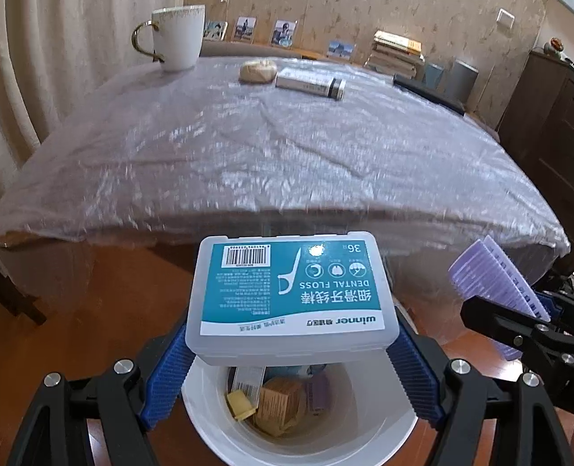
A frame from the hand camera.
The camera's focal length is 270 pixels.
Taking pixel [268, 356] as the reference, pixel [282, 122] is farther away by 0.162 metres.
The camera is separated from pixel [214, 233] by 0.179 metres.
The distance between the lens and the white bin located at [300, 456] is 0.282 metres.
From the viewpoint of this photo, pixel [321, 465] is 0.239 metres away.
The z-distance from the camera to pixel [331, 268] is 0.123 metres.
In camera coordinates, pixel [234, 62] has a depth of 0.425 metres.
